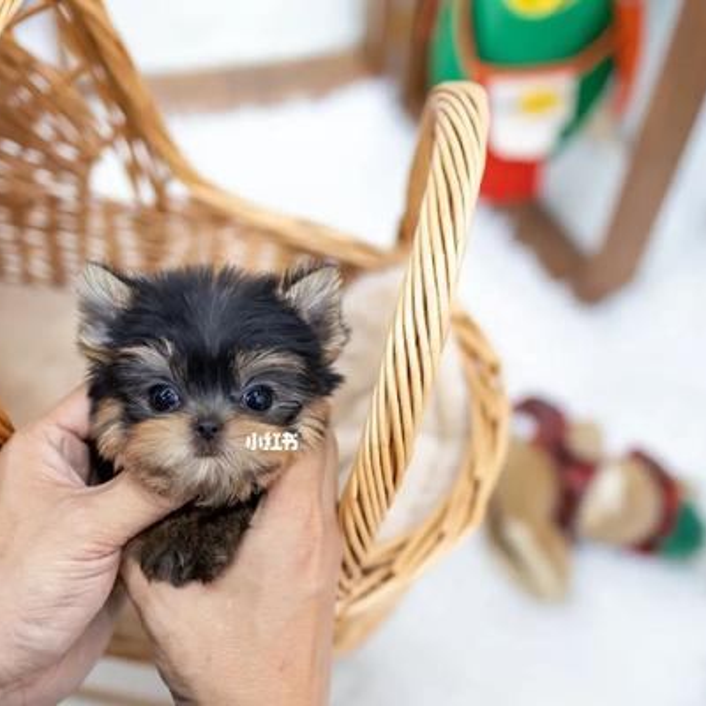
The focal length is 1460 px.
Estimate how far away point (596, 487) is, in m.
0.620
